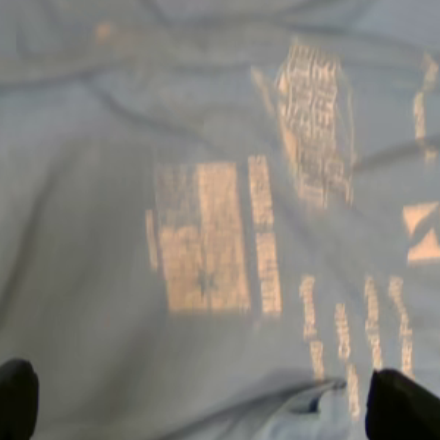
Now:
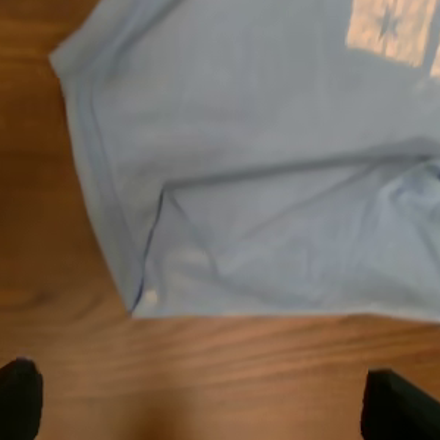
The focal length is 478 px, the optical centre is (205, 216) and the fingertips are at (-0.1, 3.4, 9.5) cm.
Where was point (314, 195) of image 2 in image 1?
out of view
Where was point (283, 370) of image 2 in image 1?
out of view
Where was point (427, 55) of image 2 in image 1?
[253, 295]
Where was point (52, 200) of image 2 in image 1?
out of view
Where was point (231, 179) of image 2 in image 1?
out of view
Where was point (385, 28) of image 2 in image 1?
[203, 286]
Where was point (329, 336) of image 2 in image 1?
out of view
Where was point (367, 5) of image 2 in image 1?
[178, 272]
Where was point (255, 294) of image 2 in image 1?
out of view
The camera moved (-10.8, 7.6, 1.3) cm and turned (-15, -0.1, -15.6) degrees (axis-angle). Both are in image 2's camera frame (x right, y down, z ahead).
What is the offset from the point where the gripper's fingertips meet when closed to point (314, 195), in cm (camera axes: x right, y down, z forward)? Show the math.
Match in image 1: out of view, so can't triangulate
Estimated depth ≈ 30.4 cm
Right of the camera = (x - centre x) × depth / focal length = (314 - 205) × 30.4 / 478 = 6.9 cm
Down from the camera = (y - centre y) × depth / focal length = (195 - 216) × 30.4 / 478 = -1.3 cm
Offset = (right, down, depth) - fingertips = (6.9, -1.3, 30.4) - (-0.1, 3.4, 9.5) = (7.0, -4.7, 20.9) cm
Between the fingers? no
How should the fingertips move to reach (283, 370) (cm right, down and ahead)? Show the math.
Match in image 1: out of view, so can't triangulate
Estimated depth ≈ 33.7 cm
Right of the camera = (x - centre x) × depth / focal length = (283 - 205) × 33.7 / 478 = 5.5 cm
Down from the camera = (y - centre y) × depth / focal length = (370 - 216) × 33.7 / 478 = 10.9 cm
Offset = (right, down, depth) - fingertips = (5.5, 10.9, 33.7) - (-0.1, 3.4, 9.5) = (5.6, 7.5, 24.2) cm
Between the fingers? no
